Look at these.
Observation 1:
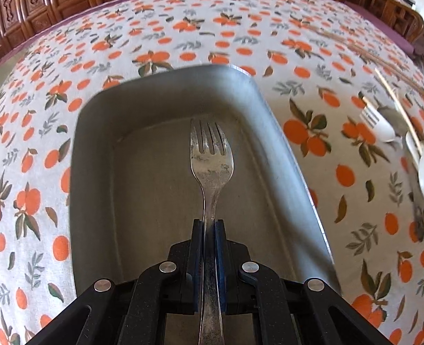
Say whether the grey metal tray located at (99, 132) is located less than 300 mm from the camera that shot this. yes
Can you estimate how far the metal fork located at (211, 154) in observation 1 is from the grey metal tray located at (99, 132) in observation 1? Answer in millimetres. Roughly 85 mm in a straight line.
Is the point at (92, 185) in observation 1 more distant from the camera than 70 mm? yes
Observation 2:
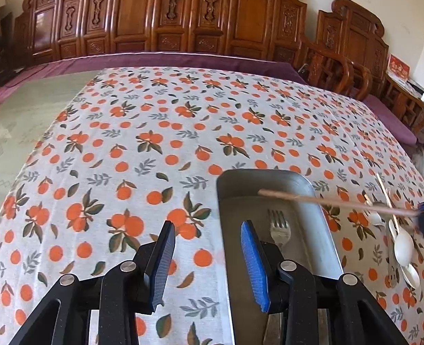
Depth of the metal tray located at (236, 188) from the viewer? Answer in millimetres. 263 mm or so.
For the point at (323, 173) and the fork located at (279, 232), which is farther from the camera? I think the point at (323, 173).
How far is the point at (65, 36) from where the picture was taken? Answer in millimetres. Maybe 925 mm.
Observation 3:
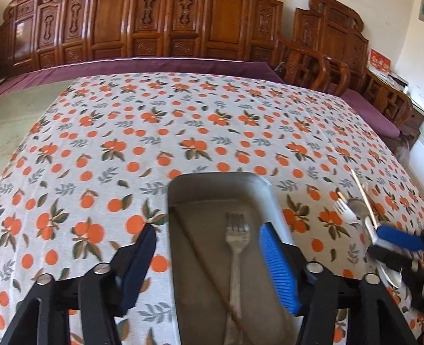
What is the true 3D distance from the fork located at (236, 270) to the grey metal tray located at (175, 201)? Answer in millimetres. They're about 113 mm apart.
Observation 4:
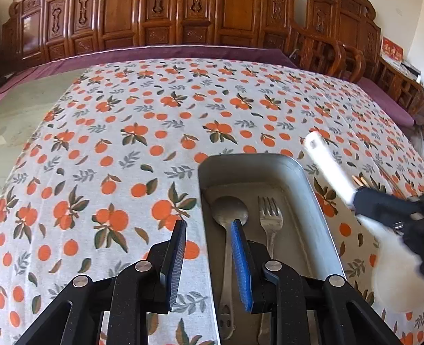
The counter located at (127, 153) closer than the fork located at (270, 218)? no
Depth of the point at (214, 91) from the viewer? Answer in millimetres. Maybe 437 mm.
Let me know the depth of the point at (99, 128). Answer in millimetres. Roughly 330 mm.
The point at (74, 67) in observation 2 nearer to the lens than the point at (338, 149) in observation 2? no
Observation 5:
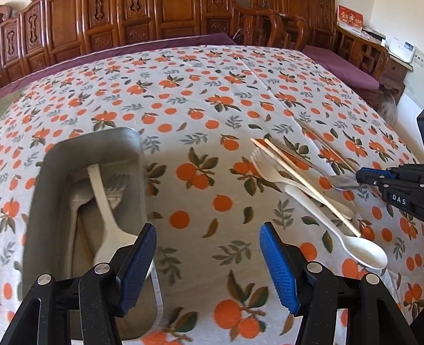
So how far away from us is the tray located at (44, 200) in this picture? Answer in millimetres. Estimated at 171 mm.
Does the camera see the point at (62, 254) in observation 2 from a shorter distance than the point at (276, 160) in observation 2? yes
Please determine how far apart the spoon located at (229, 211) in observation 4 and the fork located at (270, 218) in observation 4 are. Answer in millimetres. Close to 48 mm.
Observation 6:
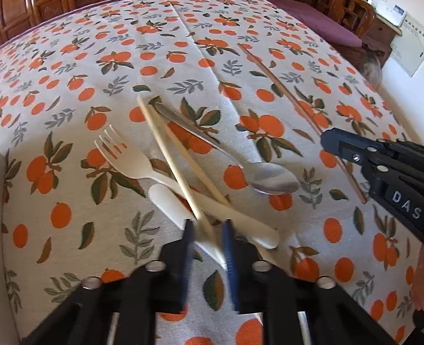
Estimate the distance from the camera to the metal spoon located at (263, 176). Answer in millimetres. It's roughly 161 mm from the lens.
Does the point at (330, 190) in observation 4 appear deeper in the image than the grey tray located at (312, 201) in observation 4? yes
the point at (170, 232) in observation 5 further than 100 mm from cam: yes
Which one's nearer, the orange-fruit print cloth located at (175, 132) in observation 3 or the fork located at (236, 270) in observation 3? The fork, it seems.
